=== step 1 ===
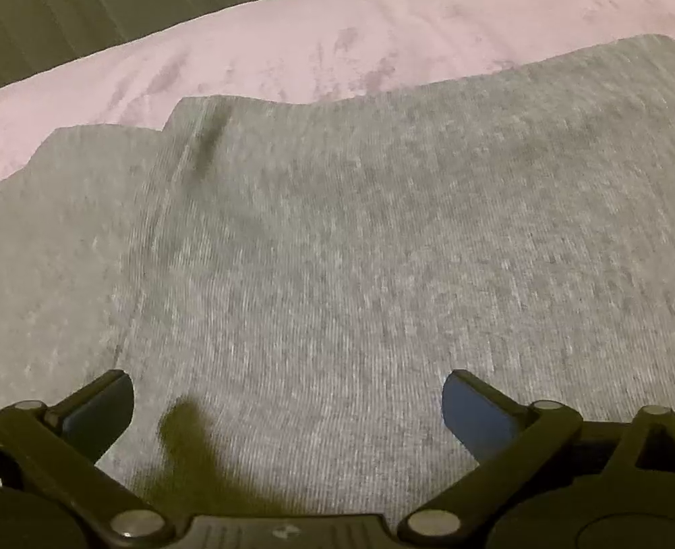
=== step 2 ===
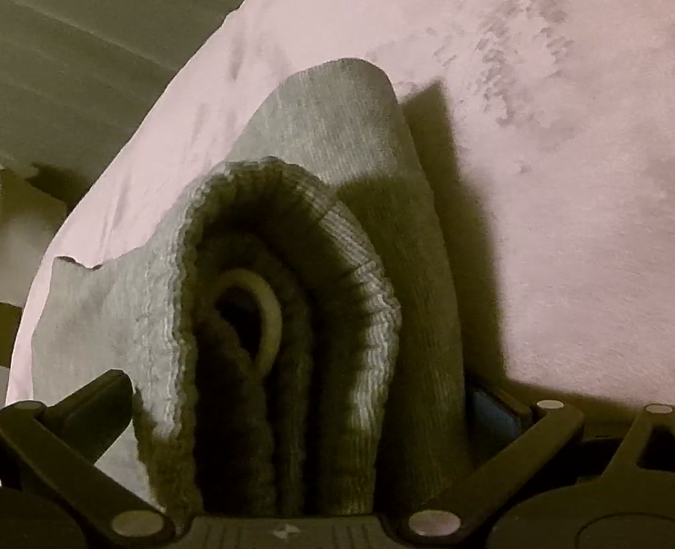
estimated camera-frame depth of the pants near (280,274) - 12.5 cm
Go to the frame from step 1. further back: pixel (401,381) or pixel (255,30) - Pixel (255,30)
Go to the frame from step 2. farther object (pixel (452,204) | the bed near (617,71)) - Pixel (452,204)
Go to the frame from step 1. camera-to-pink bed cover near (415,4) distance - 35.5 cm
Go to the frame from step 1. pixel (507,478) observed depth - 7.0 cm
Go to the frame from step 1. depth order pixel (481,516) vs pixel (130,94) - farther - Pixel (130,94)
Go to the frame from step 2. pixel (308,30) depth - 27.3 cm
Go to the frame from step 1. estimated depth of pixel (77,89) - 41.4 cm
